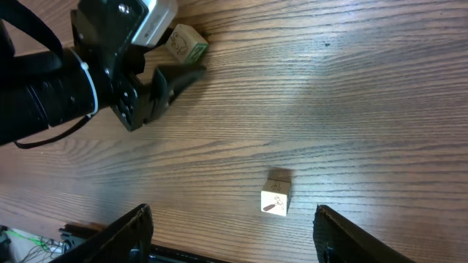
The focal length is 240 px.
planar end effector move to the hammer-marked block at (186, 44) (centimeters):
5.1 left and 5.0 up
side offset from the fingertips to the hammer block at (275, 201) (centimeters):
4.9 right
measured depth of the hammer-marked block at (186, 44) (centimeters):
25.6
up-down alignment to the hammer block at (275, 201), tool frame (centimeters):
11.8 down
